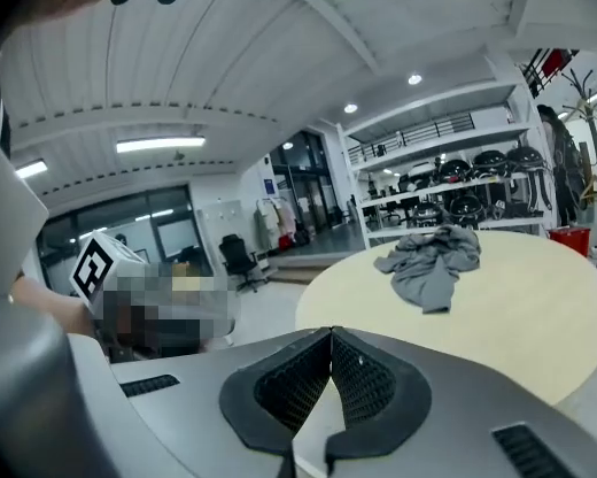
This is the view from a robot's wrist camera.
greater camera distance (pixel (225, 210), pixel (263, 309)): pixel (225, 210)
pixel (380, 262) range from camera: 0.63 metres
further back: pixel (237, 279) or pixel (294, 159): pixel (294, 159)
depth reading for pixel (333, 257): 2.85 metres
camera-to-pixel (344, 174) distance: 6.55 metres
